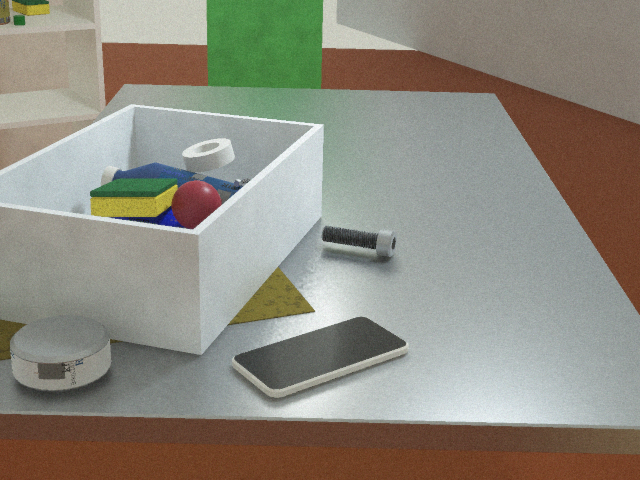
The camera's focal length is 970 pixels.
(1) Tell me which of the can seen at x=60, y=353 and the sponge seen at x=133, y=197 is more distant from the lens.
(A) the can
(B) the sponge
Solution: B
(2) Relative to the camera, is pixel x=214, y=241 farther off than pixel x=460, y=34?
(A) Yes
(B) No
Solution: B
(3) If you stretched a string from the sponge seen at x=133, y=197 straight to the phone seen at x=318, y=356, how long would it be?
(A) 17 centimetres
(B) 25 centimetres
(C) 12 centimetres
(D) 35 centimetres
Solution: B
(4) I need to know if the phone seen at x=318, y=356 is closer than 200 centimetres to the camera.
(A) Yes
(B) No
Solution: A
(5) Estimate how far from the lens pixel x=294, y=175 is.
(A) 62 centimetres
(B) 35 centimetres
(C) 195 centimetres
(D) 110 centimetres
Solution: D
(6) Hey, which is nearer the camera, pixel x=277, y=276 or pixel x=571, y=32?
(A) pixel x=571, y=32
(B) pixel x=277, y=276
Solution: B
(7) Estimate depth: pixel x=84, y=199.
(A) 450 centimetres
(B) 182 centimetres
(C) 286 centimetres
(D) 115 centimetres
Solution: D
